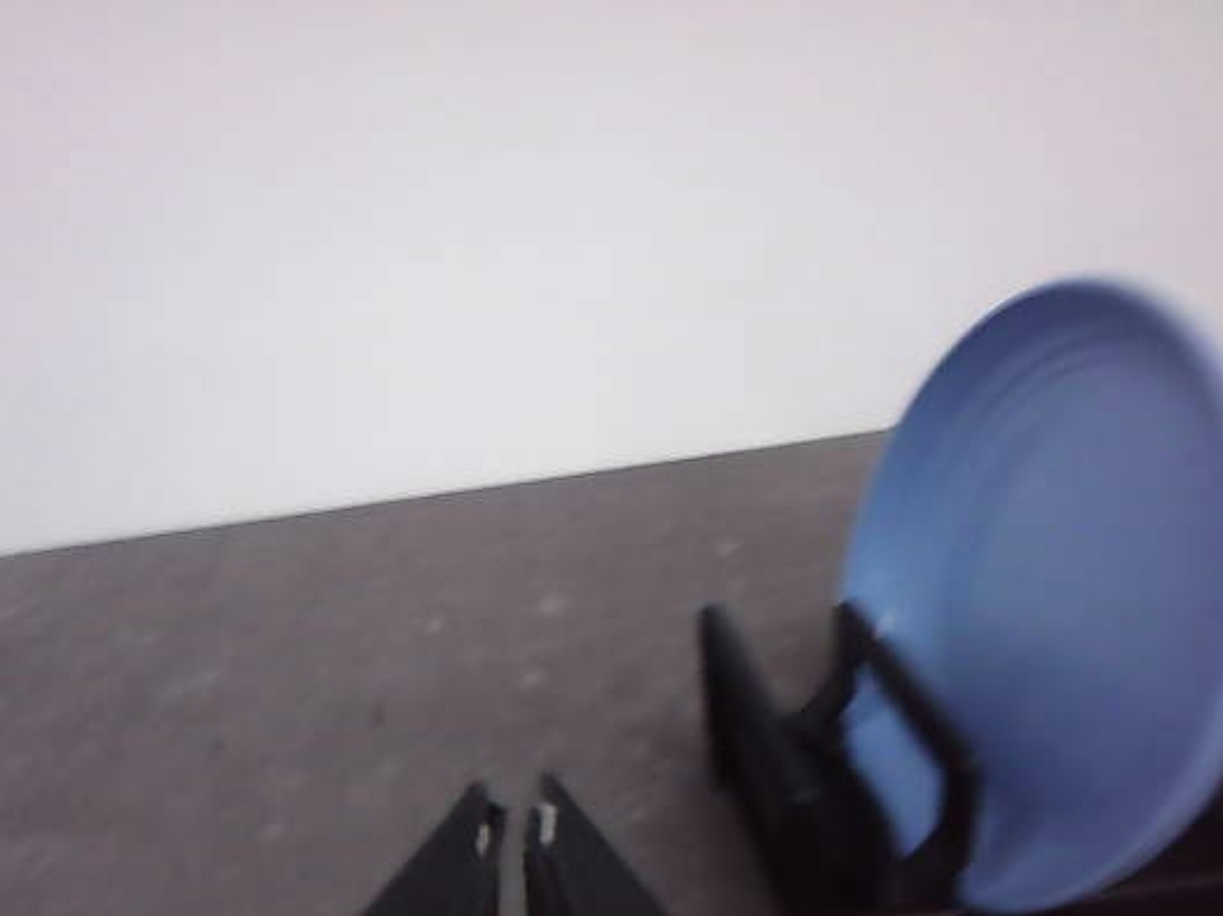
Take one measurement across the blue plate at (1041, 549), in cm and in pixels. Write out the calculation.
Physical size ≈ 19.4 cm
Opposite edges: (1037, 291), (1037, 910)
Size in the image = 910 − 291 = 619 px
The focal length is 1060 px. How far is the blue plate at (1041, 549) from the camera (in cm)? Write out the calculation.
Distance = focal length × physical size ÷ size in the image = 1060 × 19.4 ÷ 619 = 33.2 cm
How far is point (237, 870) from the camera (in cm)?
42.0
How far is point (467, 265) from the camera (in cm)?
68.9
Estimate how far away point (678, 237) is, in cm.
69.3
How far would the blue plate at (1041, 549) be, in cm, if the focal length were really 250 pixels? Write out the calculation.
Distance = focal length × physical size ÷ size in the image = 250 × 19.4 ÷ 619 = 7.8 cm
